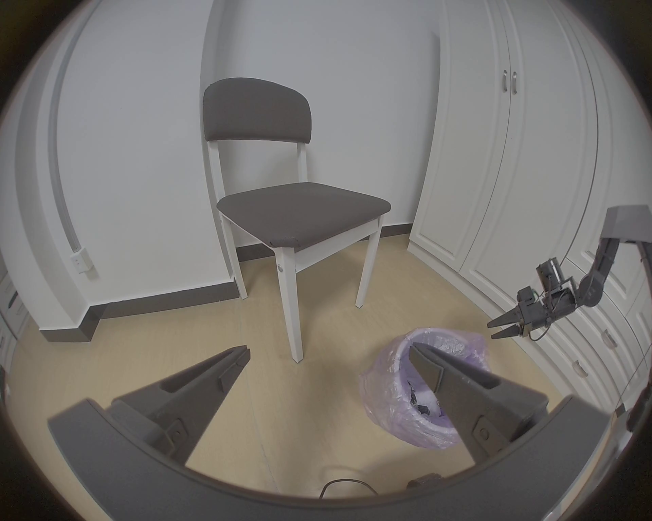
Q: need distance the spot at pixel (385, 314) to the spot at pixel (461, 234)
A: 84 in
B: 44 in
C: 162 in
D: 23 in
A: D: 23 in
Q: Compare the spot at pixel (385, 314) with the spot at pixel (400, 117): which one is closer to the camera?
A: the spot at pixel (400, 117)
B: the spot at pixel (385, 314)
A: B: the spot at pixel (385, 314)
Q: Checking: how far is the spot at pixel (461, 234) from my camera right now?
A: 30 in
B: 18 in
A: A: 30 in
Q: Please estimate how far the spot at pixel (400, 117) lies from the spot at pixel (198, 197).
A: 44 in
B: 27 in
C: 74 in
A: A: 44 in
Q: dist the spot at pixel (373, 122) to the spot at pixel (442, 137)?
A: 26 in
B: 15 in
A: B: 15 in
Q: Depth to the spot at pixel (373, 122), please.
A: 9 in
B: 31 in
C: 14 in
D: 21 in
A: B: 31 in
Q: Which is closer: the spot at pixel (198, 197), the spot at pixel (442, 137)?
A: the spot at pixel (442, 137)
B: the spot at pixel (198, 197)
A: B: the spot at pixel (198, 197)
